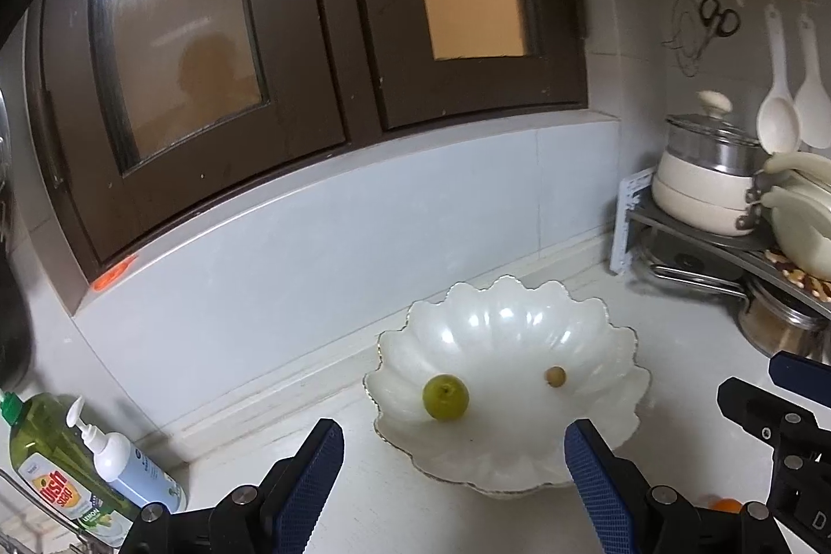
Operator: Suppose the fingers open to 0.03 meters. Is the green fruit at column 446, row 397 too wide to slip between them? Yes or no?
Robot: Yes
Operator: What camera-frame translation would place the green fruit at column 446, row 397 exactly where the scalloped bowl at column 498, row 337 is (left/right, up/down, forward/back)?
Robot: Right: 0.063 meters, then up: 0.058 meters, then forward: 0.101 meters
